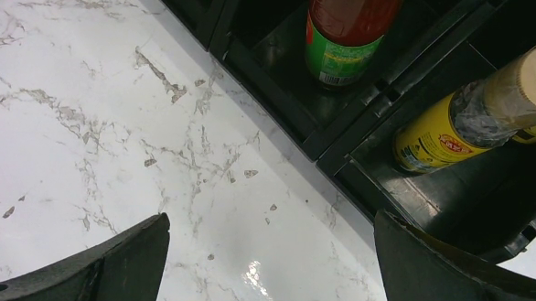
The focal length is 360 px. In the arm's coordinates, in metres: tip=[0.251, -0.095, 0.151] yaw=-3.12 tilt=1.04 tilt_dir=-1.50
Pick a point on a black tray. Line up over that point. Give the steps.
Black tray: pixel (489, 203)
Going straight down, the gripper lands at: (286, 227)
Error right in the picture ≈ 0.154 m
Error up in the picture ≈ 0.017 m
Picture right, in the arm's axes = (cos(yaw), sin(yaw)) = (cos(-3.12), sin(-3.12)) = (-1.000, -0.022)
Picture up, in the arm's axes = (-sin(yaw), cos(yaw)) = (0.022, -1.000)
Move = error right * picture right + error up * picture up = 0.154 * (-1.000, -0.022) + 0.017 * (0.022, -1.000) = (-0.154, -0.020) m
Goal = tip + move = (0.251, -0.095) + (-0.154, -0.020) = (0.097, -0.115) m
Distance to move = sqrt((-0.154)^2 + (-0.020)^2) = 0.155 m
Lined up to begin with (within 0.02 m)? 0.155 >= 0.02, so no
